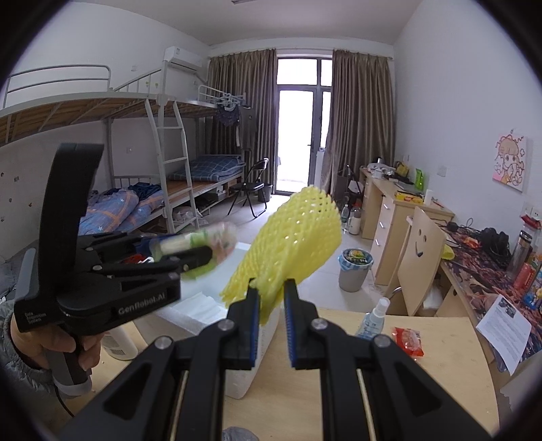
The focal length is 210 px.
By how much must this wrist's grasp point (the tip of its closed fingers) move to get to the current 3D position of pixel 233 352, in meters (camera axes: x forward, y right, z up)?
(-0.062, -0.015, -0.009)

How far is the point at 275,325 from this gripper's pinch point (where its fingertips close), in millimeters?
236

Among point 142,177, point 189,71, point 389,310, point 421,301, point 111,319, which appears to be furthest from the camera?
point 189,71

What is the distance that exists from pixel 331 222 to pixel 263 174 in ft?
10.91

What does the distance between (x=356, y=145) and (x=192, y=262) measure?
3405mm

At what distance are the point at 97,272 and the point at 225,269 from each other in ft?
0.77

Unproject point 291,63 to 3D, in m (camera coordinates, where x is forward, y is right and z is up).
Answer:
(2.779, 0.351, 2.951)

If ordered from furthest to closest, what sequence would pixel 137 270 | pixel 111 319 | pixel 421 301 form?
pixel 421 301
pixel 137 270
pixel 111 319

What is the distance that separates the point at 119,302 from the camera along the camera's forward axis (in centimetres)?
8.4

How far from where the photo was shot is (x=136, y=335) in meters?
0.30

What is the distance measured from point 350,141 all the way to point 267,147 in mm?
1407

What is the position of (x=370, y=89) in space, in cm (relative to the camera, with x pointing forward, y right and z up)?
(247.9, 158.4, 226.6)

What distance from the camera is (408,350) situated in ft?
0.87

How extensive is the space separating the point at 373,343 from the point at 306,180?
371.8 centimetres

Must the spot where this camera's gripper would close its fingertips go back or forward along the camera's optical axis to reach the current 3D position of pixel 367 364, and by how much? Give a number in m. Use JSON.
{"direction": "back", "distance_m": 0.068}

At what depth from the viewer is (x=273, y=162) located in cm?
350.5

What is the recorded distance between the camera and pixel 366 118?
8.898ft

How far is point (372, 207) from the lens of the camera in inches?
85.38

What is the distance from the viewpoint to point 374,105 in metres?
2.58

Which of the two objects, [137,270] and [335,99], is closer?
[137,270]

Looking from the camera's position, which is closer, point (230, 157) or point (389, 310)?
point (389, 310)

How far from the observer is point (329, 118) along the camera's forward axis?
2.92 m

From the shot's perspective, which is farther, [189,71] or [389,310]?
[189,71]

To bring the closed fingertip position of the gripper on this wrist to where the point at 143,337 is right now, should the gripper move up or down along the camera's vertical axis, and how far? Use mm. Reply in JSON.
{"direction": "down", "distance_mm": 119}

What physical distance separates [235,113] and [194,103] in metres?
0.72

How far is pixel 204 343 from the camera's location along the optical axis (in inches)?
2.61

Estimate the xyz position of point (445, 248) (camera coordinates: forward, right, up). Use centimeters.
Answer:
(57.4, 65.1, -6.6)
